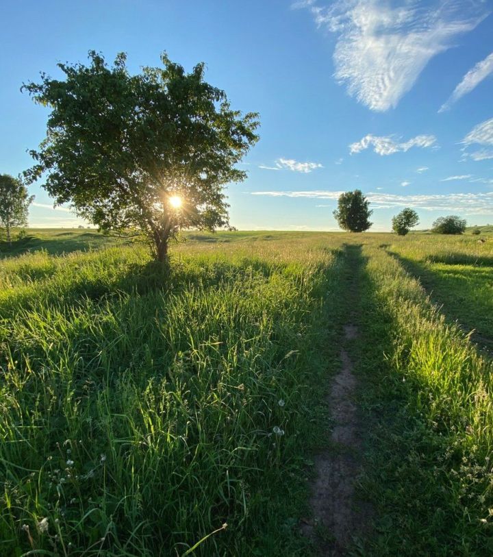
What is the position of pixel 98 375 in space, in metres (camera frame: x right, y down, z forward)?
(-2.23, 1.47, 3.97)

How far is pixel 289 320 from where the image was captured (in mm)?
5520

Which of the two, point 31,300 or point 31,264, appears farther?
point 31,264

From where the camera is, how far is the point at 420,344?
4.65m

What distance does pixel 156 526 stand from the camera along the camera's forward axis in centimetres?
211

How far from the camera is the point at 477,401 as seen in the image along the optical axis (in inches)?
130

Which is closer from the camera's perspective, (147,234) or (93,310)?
(93,310)

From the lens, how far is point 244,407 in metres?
3.14

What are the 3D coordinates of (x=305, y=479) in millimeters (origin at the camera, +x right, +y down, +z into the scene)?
(629, 2164, 2832)

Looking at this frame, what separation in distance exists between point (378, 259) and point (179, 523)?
53.2ft

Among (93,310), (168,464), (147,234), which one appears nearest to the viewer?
(168,464)

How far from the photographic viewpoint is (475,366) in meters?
3.90

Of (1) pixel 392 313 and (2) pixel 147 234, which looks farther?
(2) pixel 147 234

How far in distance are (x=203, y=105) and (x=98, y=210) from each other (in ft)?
16.8

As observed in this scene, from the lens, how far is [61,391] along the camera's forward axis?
10.5 ft

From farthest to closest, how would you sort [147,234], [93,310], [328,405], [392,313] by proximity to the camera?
[147,234]
[392,313]
[93,310]
[328,405]

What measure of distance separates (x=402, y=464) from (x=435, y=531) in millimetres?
594

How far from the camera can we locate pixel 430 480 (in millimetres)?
2633

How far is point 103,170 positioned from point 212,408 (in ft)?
24.2

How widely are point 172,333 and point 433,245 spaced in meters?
24.2

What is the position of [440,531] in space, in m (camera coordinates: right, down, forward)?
(1.70, 2.21, 2.30)

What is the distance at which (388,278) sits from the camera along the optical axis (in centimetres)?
1006

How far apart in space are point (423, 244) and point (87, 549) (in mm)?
27545
